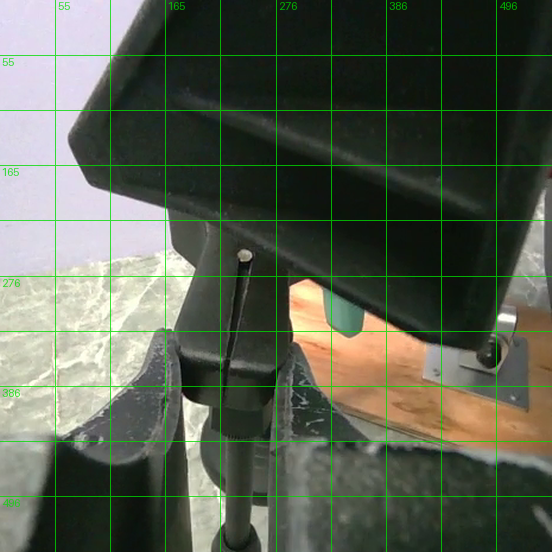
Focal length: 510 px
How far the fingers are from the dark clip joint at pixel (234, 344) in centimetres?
3.4 centimetres
